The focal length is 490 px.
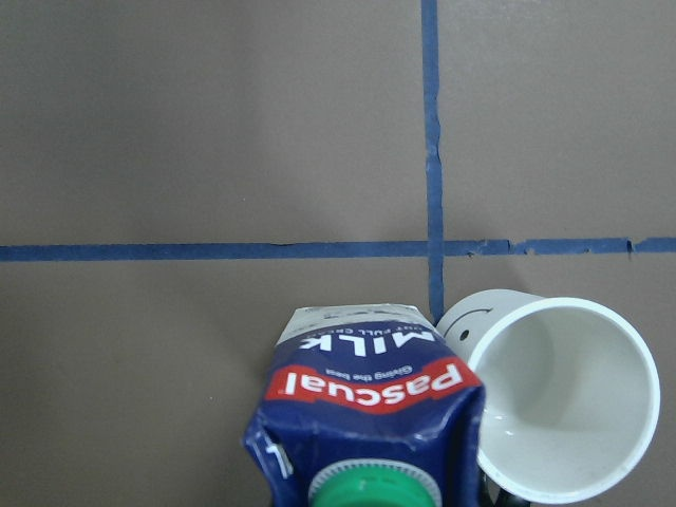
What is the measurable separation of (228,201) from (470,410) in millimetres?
193

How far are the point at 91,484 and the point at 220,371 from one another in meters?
0.105

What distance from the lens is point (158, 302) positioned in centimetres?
29.9

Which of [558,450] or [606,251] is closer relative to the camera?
[558,450]

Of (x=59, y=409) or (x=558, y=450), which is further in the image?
(x=59, y=409)

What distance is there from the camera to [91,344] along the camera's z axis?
0.976 feet

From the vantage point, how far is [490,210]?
0.308 m

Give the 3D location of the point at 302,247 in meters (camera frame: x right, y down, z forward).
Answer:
(-0.022, -0.005, 0.302)

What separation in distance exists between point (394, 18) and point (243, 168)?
13.1cm

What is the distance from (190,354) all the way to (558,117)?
0.272 metres

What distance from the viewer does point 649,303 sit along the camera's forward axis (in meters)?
0.314

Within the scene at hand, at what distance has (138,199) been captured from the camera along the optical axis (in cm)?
29.7

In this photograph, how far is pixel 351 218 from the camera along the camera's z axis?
0.995 feet

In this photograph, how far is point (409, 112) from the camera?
303 millimetres

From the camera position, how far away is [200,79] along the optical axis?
297 millimetres

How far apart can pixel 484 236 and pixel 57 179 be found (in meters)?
0.262

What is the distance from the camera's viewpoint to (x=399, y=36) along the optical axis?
30.2 cm

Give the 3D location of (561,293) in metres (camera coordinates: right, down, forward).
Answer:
(0.141, 0.023, 0.311)

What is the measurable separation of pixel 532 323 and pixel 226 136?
8.46 inches

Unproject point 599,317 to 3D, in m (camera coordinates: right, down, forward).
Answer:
(0.122, 0.028, 0.229)
